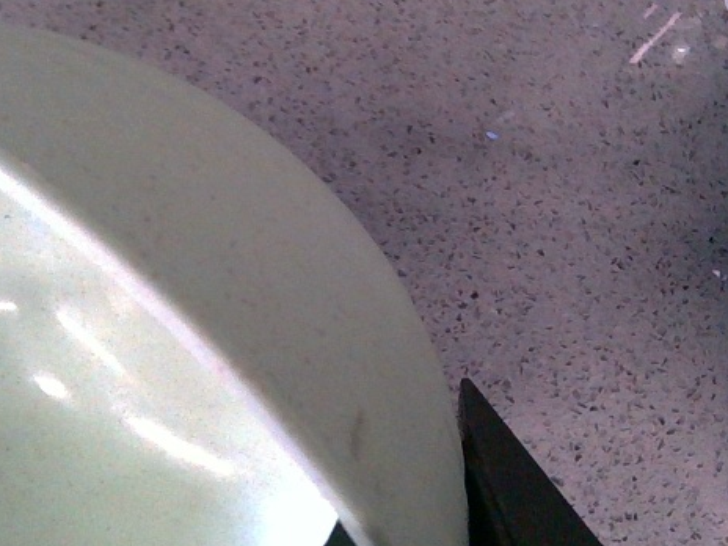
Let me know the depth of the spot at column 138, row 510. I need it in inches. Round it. 6
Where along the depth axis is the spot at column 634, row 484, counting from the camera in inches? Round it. 8
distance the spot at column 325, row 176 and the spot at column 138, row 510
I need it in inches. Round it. 5
